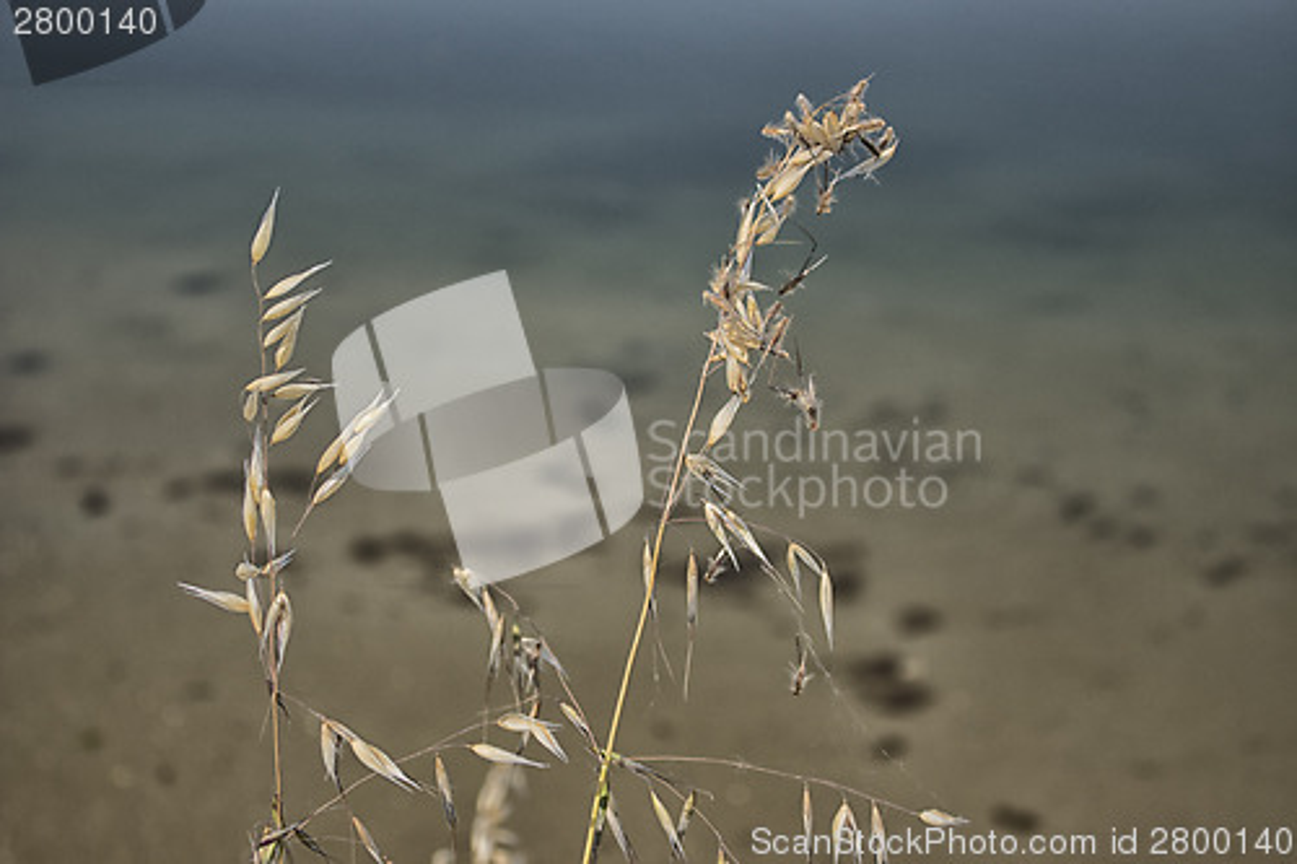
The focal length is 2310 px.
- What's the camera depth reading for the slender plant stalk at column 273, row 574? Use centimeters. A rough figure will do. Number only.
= 68
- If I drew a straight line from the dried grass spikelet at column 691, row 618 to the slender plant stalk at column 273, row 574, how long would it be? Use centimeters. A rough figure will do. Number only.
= 12
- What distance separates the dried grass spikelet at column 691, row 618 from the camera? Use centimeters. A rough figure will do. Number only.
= 69
